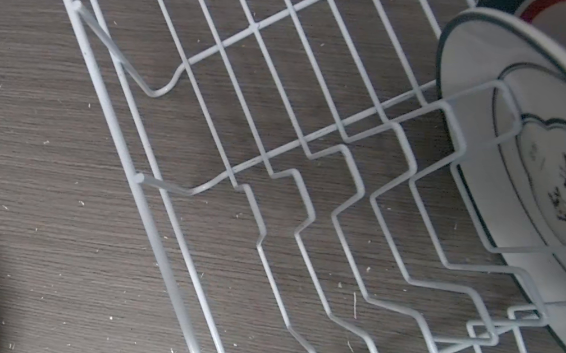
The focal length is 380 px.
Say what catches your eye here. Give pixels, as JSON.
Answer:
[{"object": "white wire dish rack", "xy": [259, 23]}]

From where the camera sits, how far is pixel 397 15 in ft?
1.02

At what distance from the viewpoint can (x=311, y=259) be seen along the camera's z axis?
0.902 ft

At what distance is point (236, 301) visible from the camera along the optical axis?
0.26 meters

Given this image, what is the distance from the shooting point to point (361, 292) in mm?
276

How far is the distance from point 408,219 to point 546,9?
128 millimetres

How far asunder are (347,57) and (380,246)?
0.12 metres

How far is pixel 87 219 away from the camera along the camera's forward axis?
0.837 ft

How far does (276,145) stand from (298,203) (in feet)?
0.14

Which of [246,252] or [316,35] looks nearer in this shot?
[246,252]

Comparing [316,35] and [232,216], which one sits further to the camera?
[316,35]

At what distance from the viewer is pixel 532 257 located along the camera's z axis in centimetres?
26.2

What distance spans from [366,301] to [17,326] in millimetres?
255

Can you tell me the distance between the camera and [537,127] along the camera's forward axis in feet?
0.69

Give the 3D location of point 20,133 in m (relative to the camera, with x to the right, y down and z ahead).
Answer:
(-0.202, -0.035, 0.259)

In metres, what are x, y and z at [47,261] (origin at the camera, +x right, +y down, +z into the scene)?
(-0.175, 0.058, 0.244)

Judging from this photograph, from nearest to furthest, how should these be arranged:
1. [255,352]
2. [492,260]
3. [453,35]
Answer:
[453,35] → [255,352] → [492,260]

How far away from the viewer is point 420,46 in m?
0.31
